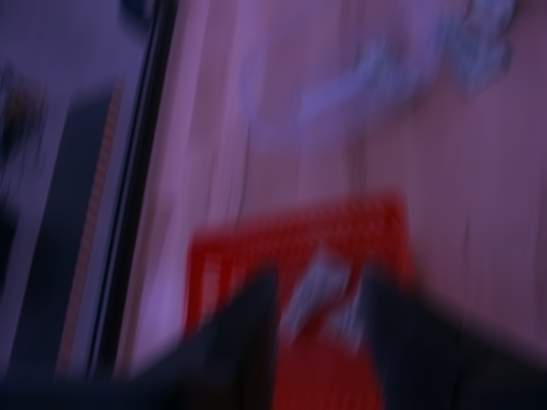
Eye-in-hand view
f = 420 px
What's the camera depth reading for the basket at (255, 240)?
The depth is 27.7 centimeters.
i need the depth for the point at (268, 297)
Maybe 8.5 centimeters.
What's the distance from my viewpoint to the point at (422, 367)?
Looks like 6.9 centimeters.
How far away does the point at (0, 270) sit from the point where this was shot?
The point at (0, 270) sits about 211.6 centimeters away.
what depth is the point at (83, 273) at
177.1 centimeters or so.
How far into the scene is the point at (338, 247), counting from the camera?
That's 27.1 centimeters.
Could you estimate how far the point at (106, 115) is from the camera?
Around 203.5 centimeters.
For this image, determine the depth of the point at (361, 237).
Depth: 25.7 centimeters.
